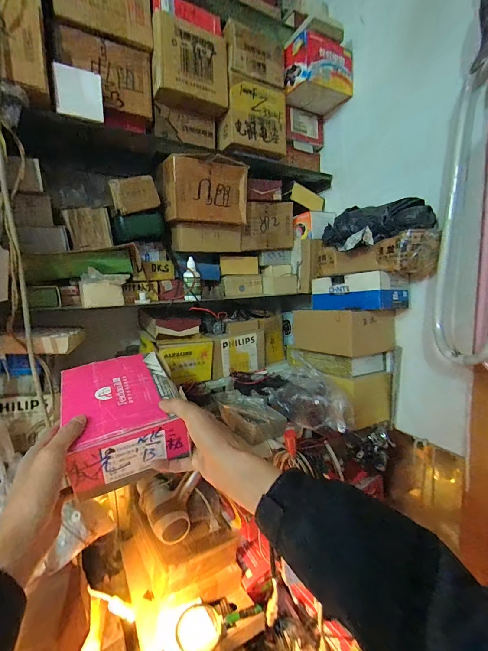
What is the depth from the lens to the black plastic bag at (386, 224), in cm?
64.3
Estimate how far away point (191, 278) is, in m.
0.639
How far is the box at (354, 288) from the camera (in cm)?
68.3
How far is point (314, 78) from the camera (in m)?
0.660
